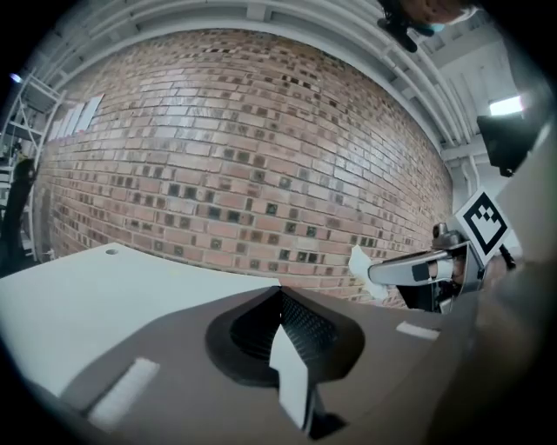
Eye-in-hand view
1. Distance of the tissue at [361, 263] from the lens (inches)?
Roughly 6.5 in from the viewpoint.
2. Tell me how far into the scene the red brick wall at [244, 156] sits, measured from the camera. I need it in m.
Approximately 0.480 m.
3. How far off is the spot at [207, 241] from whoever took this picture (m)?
Around 0.478 m.
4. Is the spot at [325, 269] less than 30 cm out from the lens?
No
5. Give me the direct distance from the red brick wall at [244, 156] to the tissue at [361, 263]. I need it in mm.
Just about 518 mm.
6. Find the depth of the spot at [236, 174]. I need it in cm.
I'd estimate 48.1 cm.
